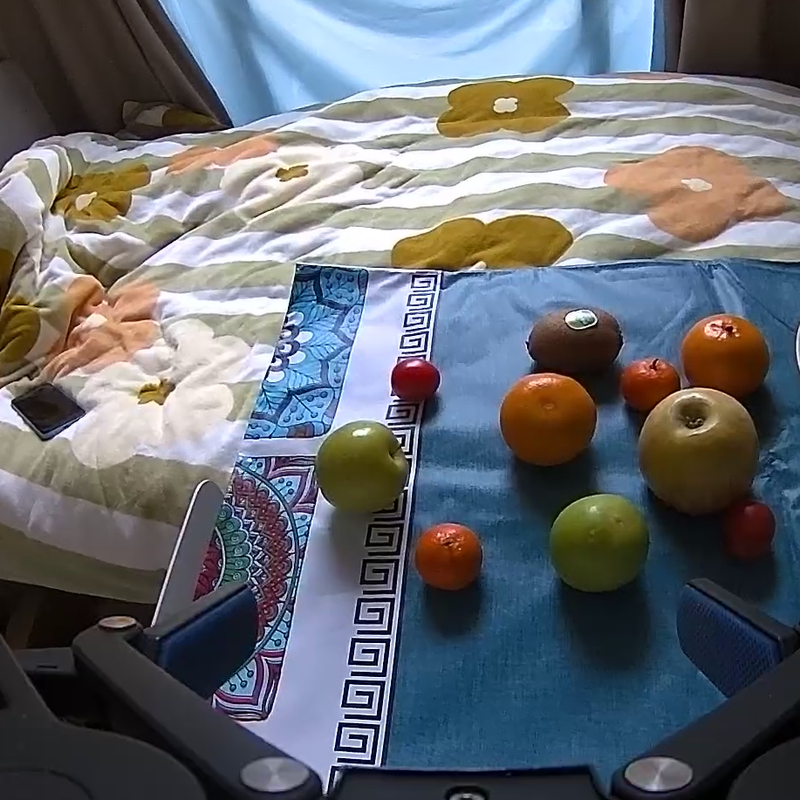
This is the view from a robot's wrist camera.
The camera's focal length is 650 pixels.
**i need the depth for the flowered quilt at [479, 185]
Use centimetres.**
103.0

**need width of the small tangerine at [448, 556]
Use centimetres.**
3.8

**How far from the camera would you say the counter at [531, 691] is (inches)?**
12.6

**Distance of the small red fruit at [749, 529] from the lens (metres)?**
0.336

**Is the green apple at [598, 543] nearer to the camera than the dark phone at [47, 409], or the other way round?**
green apple

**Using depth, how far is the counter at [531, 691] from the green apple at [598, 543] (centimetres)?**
8.5

